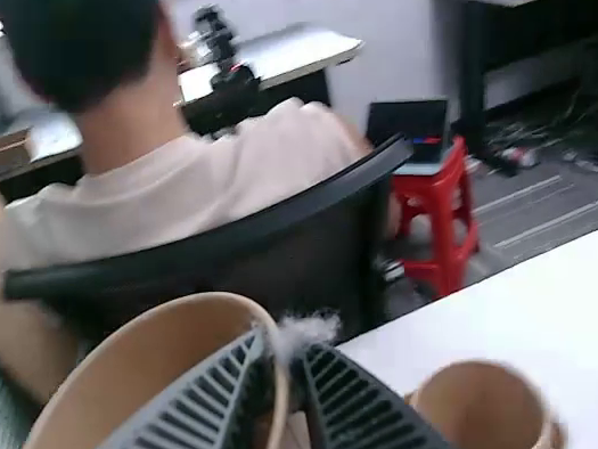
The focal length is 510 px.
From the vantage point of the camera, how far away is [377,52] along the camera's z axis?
85.75 inches

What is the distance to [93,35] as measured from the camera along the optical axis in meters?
0.527

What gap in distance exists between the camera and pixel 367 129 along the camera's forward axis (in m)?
1.586

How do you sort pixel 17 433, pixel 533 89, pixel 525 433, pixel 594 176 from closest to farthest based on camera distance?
1. pixel 525 433
2. pixel 17 433
3. pixel 594 176
4. pixel 533 89

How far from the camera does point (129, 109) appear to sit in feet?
1.919

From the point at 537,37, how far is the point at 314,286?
1.987 meters

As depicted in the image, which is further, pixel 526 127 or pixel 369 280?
pixel 526 127

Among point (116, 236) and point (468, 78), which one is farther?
point (468, 78)

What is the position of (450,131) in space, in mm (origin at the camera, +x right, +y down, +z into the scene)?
(453, -277, 1545)

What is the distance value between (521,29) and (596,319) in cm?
196.6

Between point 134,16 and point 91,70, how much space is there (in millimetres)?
71

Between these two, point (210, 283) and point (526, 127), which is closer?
point (210, 283)

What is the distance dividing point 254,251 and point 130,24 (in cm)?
26.8

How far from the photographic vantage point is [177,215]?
585mm

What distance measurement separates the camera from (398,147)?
1.889 feet

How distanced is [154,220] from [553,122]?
2380 mm

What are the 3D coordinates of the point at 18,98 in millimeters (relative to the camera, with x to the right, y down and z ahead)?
(-1096, -491, 2053)

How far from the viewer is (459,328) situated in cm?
56.6

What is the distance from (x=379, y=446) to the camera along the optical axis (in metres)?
0.089

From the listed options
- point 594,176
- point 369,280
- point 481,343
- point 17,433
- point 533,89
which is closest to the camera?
point 481,343

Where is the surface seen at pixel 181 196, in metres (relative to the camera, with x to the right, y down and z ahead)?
(-0.132, -0.031, 0.582)

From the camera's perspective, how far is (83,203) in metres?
0.589

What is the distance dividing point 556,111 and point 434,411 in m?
2.615
